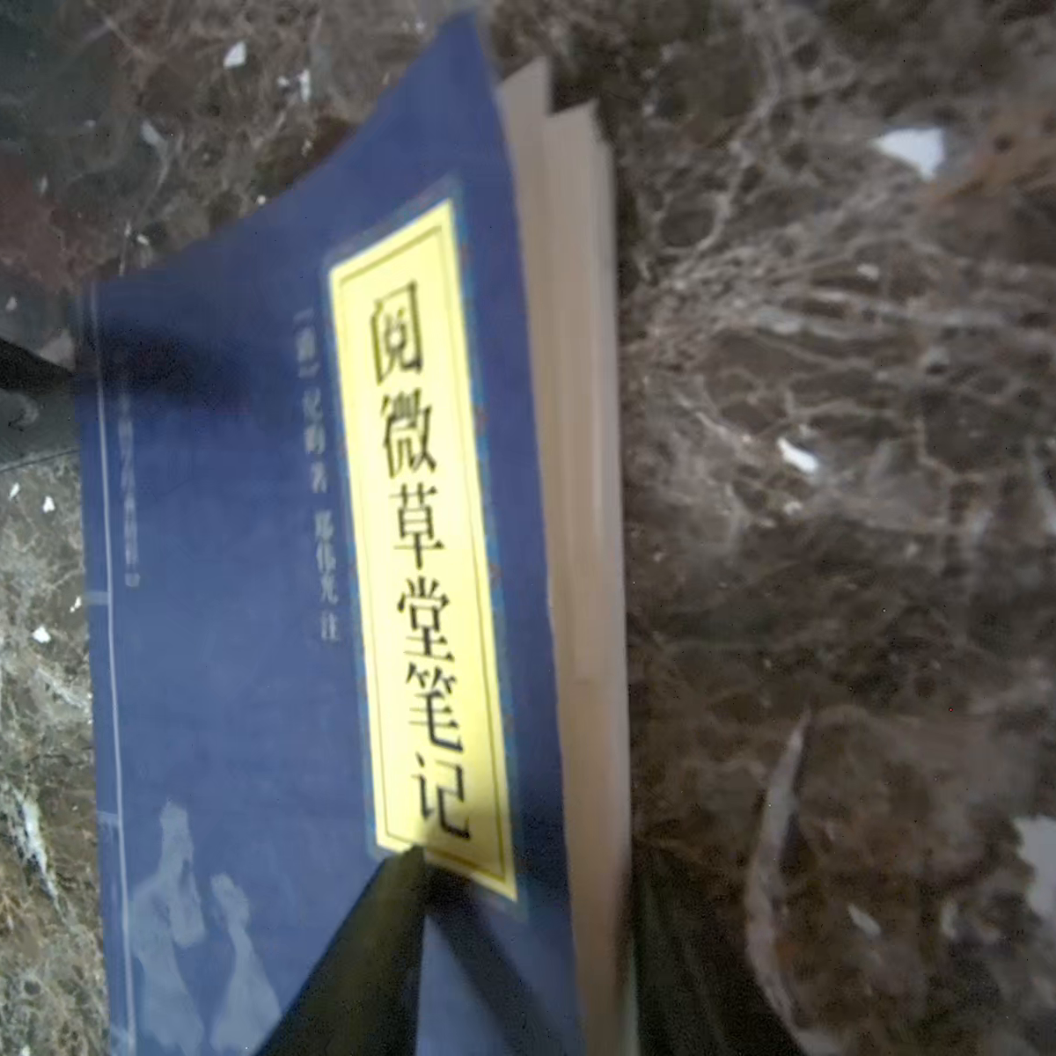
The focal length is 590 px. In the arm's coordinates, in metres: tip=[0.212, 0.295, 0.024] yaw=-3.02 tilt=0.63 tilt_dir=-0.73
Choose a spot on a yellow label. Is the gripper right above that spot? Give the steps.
Yellow label: pixel (419, 548)
Spot straight below the gripper: (516, 887)
Offset right in the picture: about -0.012 m
Offset up in the picture: about 0.050 m
Picture right, in the arm's axes = (cos(yaw), sin(yaw)) = (cos(-3.02), sin(-3.02)) = (-0.993, -0.121)
Picture up, in the arm's axes = (-sin(yaw), cos(yaw)) = (0.121, -0.993)
Move = offset right * picture right + offset up * picture up = -0.012 * (-0.993, -0.121) + 0.050 * (0.121, -0.993) = (0.018, -0.048) m
Target = tip + move = (0.212, 0.295) + (0.018, -0.048) = (0.230, 0.247) m
Distance to move = sqrt(0.018^2 + (-0.048)^2) = 0.051 m
Lined up (within 0.02 m)? 0.051 >= 0.02, so no
